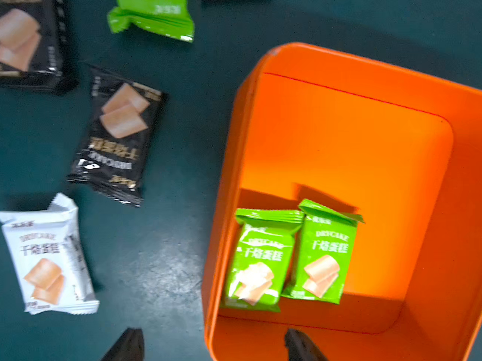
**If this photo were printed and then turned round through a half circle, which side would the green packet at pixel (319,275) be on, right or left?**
Left

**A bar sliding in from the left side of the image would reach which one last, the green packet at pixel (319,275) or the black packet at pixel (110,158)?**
The green packet

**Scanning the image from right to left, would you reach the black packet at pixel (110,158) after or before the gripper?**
After

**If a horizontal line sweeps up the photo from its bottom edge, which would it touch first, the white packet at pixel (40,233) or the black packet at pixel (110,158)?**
The white packet

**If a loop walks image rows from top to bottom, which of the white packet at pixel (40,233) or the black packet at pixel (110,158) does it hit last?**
The white packet

